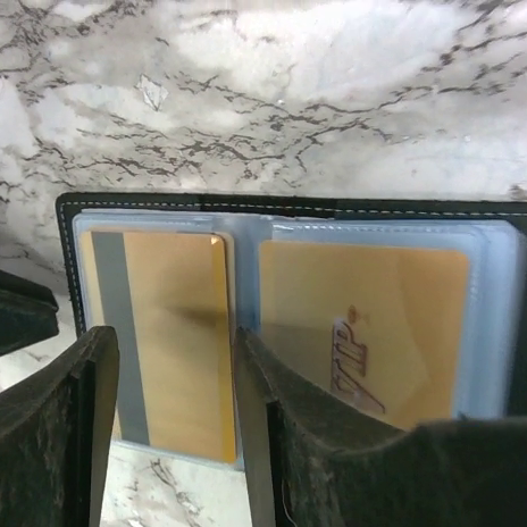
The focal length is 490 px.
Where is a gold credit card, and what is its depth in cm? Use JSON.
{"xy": [360, 303], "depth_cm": 13.5}
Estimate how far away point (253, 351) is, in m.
0.119
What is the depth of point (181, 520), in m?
0.214
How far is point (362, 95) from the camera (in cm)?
12.8
